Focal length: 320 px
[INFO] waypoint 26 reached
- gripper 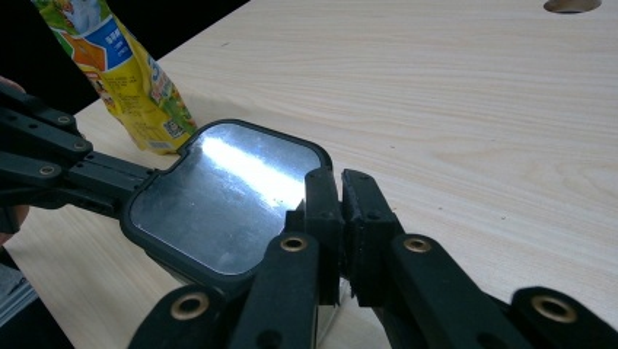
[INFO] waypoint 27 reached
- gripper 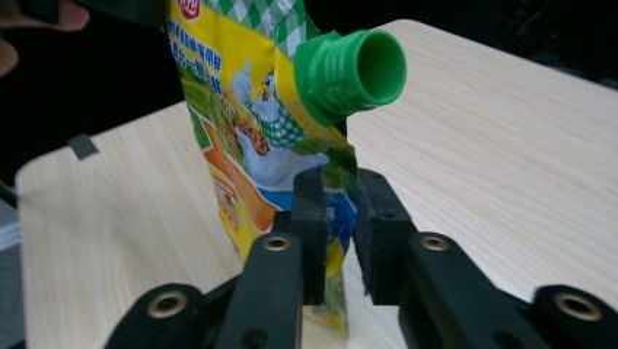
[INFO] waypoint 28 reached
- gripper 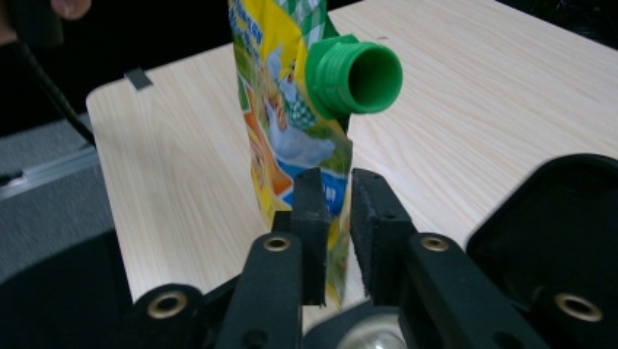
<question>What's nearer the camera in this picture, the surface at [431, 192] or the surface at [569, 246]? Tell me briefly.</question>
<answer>Going with the surface at [569, 246].</answer>
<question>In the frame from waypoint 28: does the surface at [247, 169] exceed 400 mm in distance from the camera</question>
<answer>No</answer>
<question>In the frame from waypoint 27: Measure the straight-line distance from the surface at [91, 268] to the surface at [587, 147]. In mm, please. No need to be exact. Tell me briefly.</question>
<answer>About 460 mm.</answer>
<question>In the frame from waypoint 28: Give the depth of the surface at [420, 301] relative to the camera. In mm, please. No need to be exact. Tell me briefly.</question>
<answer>It's roughly 65 mm from the lens.</answer>
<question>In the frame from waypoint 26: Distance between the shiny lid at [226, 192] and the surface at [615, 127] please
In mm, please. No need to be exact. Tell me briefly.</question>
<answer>Roughly 268 mm.</answer>
